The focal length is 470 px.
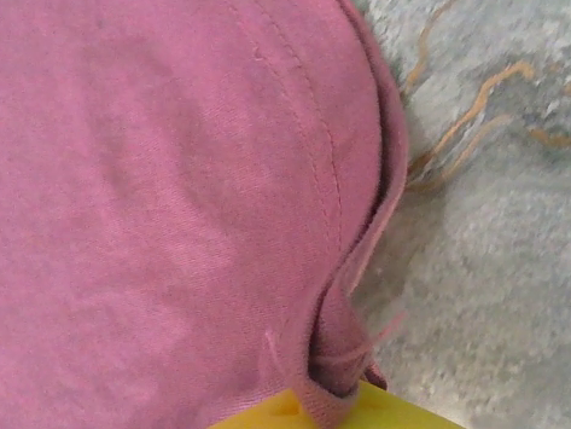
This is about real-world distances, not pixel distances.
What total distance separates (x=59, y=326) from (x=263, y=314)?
0.254 ft

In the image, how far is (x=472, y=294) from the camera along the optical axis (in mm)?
96

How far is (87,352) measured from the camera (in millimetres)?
151

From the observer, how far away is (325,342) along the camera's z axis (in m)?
0.089

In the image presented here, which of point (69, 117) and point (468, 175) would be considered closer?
point (468, 175)

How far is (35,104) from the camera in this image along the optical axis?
155mm

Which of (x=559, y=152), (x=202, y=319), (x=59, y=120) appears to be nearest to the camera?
(x=559, y=152)

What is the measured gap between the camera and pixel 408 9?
3.87 inches

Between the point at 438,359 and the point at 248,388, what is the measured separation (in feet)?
0.171

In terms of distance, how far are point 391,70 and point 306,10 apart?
2.4 centimetres

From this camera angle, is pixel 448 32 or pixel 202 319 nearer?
pixel 448 32

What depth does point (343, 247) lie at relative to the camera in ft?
0.340

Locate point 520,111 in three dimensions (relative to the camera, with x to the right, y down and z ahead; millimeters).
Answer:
(46, -20, 89)

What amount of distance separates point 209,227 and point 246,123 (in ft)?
0.094

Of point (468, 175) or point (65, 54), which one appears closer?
point (468, 175)

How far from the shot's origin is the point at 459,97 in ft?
0.311

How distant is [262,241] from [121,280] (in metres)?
0.050

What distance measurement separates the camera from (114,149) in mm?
140

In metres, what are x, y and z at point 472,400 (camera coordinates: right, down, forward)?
(0.041, 0.041, 0.098)

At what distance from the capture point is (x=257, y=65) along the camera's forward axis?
11.4cm

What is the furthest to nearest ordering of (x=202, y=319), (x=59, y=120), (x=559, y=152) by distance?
(x=59, y=120), (x=202, y=319), (x=559, y=152)

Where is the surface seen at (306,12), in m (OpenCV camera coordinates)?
(0.005, -0.045, 0.107)

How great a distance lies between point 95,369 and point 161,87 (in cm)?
8.9
